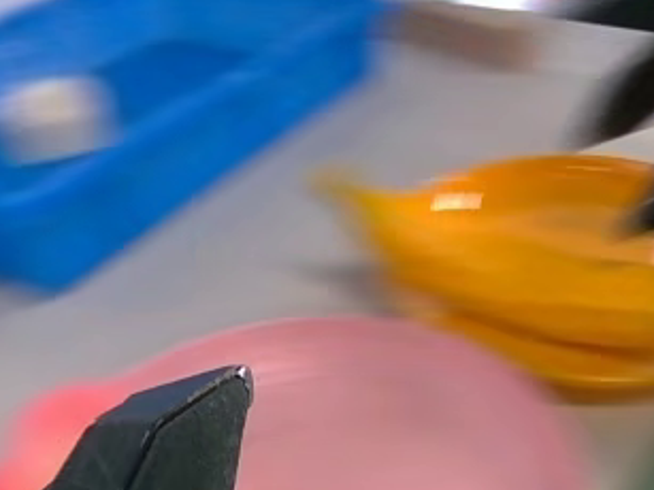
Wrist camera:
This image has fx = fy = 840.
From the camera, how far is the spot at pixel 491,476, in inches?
11.6 inches

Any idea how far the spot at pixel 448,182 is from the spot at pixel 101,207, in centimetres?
17.9 centimetres

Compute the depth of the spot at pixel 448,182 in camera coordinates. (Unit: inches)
18.2 inches

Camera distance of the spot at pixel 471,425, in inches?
12.4 inches

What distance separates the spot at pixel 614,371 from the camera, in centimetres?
32.0 centimetres

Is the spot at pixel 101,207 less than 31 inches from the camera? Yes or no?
yes

